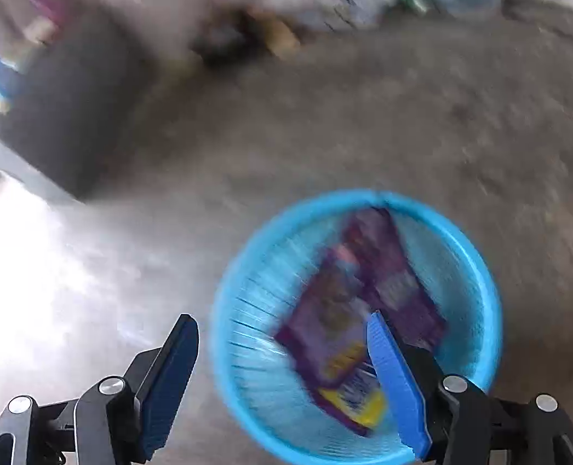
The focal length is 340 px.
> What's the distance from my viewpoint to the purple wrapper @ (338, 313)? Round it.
12 in
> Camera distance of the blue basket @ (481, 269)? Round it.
9 in
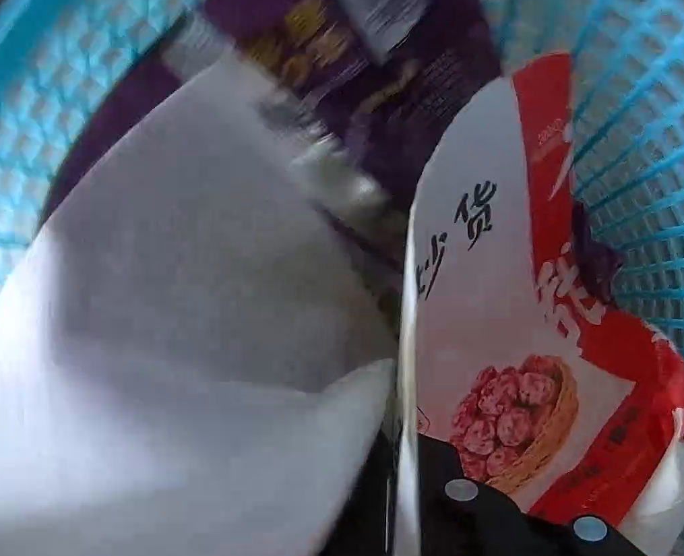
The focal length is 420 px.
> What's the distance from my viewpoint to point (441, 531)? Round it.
3 in
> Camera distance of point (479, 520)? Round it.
3 in
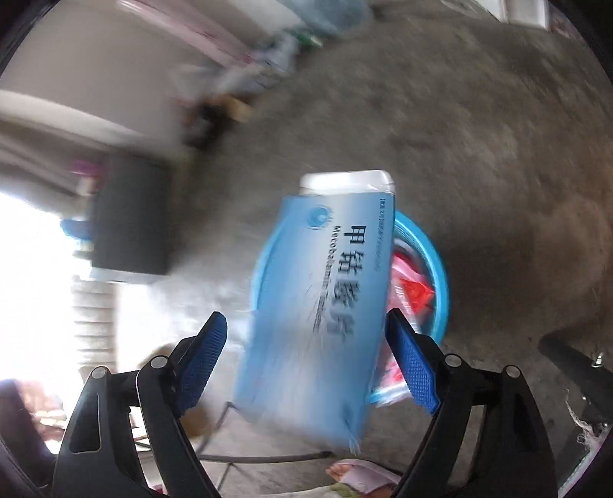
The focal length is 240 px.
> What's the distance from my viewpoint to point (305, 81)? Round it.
25 in
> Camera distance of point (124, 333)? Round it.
58 in
